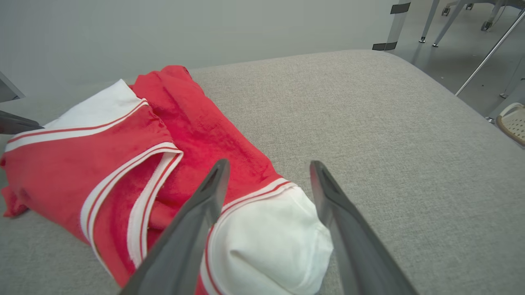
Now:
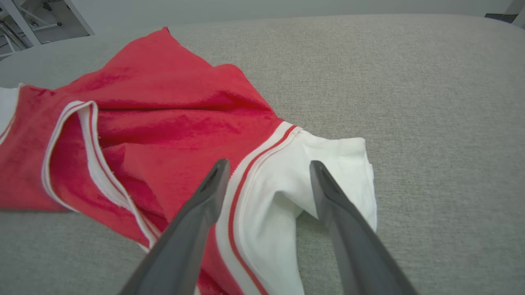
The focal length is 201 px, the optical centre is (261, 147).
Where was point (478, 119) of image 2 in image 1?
[344, 134]
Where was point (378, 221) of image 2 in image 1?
[261, 234]
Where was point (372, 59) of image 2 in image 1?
[267, 97]
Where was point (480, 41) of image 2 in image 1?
[353, 70]
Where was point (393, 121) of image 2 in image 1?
[278, 147]
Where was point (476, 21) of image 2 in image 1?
[354, 54]
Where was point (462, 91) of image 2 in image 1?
[334, 114]
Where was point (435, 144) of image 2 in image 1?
[309, 160]
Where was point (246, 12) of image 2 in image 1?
[178, 61]
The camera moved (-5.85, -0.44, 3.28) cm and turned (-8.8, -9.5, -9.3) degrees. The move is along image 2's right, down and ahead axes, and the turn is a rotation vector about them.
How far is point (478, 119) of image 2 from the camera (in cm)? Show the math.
In image 1: (344, 134)
Lens distortion: too large to triangulate
Depth by eye ≈ 16.5 cm
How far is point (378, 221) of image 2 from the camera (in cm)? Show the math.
In image 1: (261, 234)
Lens distortion: small
Corrected for the turn = (261, 234) rotated by (8.8, 9.5, 9.3) degrees = (283, 202)
Shift in x = 283 - 378 = -95 px
Pixels from centre = 283 - 261 = 22 px
Depth = (focal length × move right - pixels from centre × move ahead) / shift = (201 × (-5.85) - 22 × 3.28) / (-95) = (-1175.85 - 72.16) / (-95) = -1248.01 / (-95) = 13.1 cm
